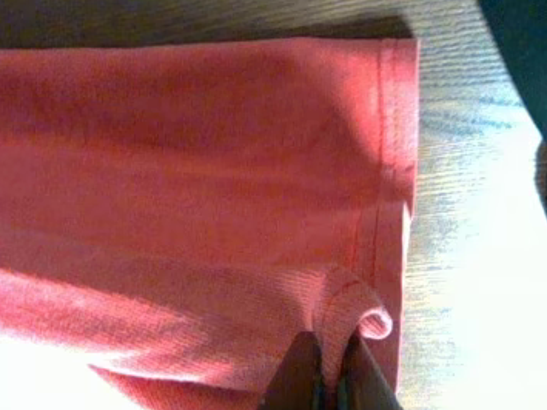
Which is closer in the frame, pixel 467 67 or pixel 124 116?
pixel 467 67

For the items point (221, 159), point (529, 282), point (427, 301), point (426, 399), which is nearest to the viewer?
point (221, 159)

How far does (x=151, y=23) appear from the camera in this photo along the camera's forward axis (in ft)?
0.716

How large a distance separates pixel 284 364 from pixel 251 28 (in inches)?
6.40

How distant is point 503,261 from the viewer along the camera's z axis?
9.51 inches

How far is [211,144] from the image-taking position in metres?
0.223

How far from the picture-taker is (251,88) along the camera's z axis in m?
0.211

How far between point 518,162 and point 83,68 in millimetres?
198

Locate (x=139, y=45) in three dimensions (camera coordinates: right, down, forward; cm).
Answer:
(-5.9, -7.1, 22.5)

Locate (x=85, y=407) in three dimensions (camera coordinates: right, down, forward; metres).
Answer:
(-0.137, 0.149, 0.394)

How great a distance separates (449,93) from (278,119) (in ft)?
0.241

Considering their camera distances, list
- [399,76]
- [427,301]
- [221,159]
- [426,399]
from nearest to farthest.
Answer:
[399,76] < [221,159] < [427,301] < [426,399]

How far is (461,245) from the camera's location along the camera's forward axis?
0.796 ft

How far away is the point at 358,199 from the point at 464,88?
0.213 feet

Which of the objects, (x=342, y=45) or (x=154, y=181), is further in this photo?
(x=154, y=181)

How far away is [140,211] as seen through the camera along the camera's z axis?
0.230m

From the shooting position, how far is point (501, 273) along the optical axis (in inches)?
9.68

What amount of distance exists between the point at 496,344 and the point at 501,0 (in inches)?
7.34

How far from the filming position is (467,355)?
28.0 centimetres

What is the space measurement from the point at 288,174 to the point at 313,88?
38mm

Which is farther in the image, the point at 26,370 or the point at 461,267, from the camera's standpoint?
the point at 26,370

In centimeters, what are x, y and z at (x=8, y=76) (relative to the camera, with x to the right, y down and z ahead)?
(-12.0, -5.9, 23.8)

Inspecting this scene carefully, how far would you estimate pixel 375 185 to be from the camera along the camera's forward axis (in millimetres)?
208
